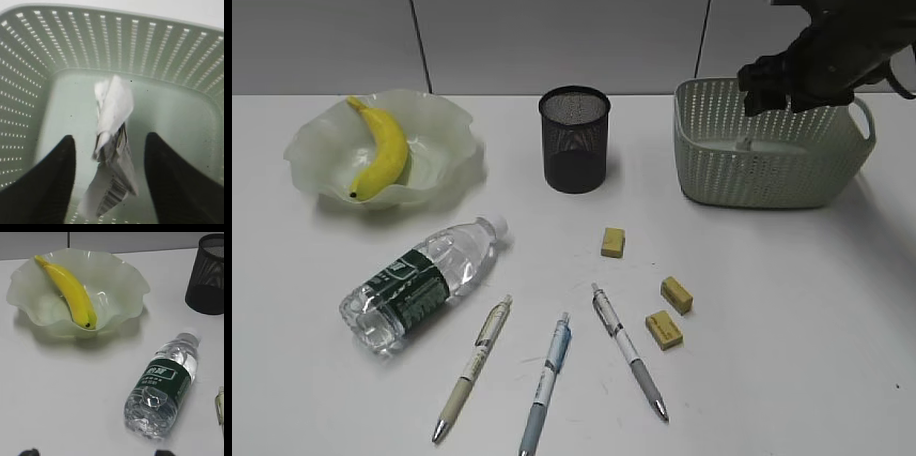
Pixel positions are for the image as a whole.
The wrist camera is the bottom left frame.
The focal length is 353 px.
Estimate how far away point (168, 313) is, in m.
0.58
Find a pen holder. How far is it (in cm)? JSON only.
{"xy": [217, 274], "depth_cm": 53.7}
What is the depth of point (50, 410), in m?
0.43
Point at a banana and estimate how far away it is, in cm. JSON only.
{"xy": [70, 292], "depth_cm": 54.3}
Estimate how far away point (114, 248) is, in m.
0.71
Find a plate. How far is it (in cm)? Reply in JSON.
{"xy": [127, 285], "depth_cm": 57.3}
